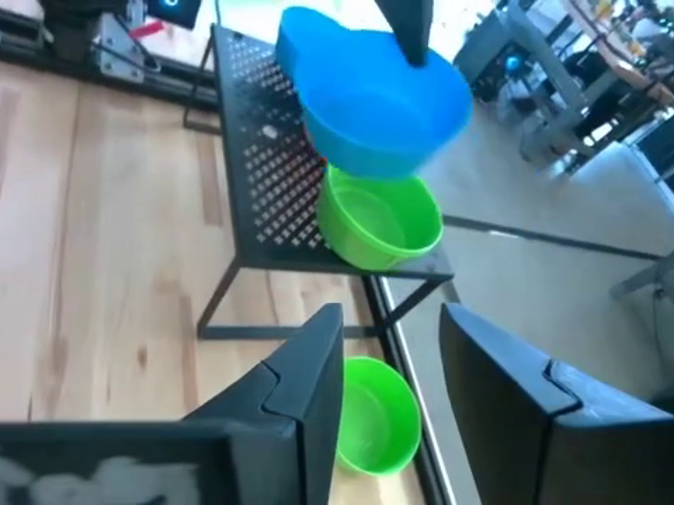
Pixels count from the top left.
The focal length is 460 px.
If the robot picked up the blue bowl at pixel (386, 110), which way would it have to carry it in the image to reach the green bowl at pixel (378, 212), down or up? down
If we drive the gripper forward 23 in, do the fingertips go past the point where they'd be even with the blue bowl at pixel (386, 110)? yes
